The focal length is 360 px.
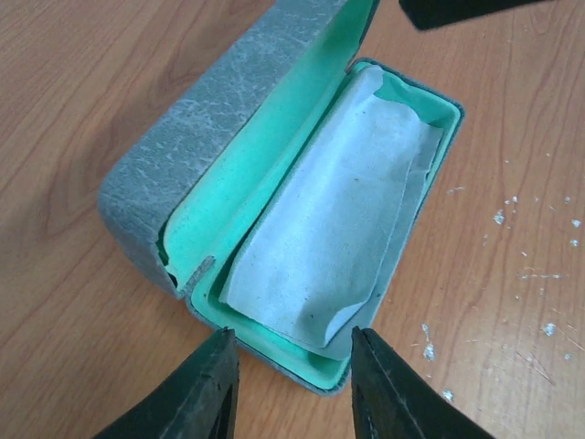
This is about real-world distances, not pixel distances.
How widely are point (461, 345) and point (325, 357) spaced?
0.06 meters

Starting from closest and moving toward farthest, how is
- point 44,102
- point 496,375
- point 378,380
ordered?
point 378,380
point 496,375
point 44,102

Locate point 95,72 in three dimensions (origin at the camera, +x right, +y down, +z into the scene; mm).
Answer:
(-104, -79, 189)

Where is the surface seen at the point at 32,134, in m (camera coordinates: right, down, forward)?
(-0.123, -0.041, 0.169)

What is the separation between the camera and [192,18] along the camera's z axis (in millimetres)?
216

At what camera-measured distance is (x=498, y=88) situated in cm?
22.4

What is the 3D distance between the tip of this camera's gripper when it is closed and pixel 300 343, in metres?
0.05

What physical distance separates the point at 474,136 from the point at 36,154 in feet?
0.75

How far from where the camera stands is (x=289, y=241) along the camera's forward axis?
0.504 feet

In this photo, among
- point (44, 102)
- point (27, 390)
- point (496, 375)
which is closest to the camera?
point (27, 390)

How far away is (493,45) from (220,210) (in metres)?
0.23

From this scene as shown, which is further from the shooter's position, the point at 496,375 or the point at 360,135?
the point at 360,135

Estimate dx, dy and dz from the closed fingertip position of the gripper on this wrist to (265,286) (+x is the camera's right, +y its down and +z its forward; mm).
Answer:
(-11, -8, 50)

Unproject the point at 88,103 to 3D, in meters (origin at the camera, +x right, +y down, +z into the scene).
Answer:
(-0.102, -0.059, 0.180)

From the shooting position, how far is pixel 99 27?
0.20 m

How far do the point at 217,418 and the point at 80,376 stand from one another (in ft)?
0.26

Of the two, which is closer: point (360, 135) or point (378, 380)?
point (378, 380)

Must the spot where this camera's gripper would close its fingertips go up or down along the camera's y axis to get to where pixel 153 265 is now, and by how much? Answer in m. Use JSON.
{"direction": "up", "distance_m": 0.024}

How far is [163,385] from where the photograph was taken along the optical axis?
6.5 centimetres

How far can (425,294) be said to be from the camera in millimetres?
159

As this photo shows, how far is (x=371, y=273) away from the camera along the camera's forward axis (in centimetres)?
14.4

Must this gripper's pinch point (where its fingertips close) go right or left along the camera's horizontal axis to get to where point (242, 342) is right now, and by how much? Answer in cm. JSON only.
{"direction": "left", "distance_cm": 1.8}

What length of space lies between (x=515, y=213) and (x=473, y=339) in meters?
0.07

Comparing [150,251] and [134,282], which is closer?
[150,251]

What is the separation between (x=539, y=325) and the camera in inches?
6.28

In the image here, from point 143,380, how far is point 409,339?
0.11m

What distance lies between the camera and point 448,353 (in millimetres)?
149
